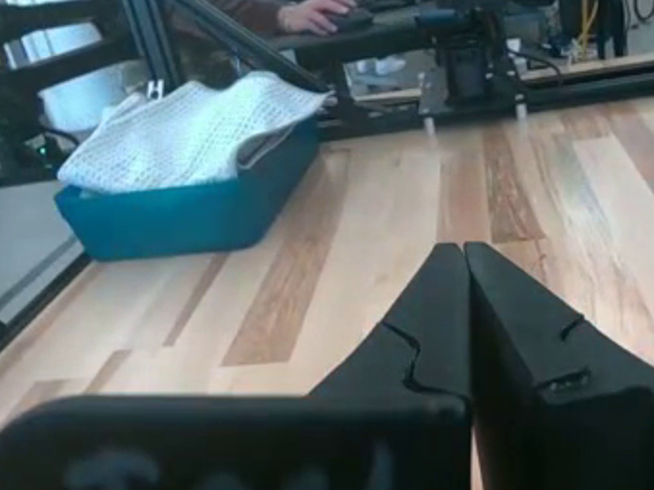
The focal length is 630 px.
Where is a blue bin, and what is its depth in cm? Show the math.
Pixel: (209, 217)
Edges: (78, 238), (299, 178)
Size in pixels = √((299 - 78)² + (238 - 178)²) = 229 px
Real size ≈ 20.7 cm
Depth = focal length · real size / size in pixels = 630 · 20.7 / 229 = 56.9 cm
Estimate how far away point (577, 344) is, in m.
0.069
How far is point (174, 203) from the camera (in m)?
0.525
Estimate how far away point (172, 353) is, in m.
0.414
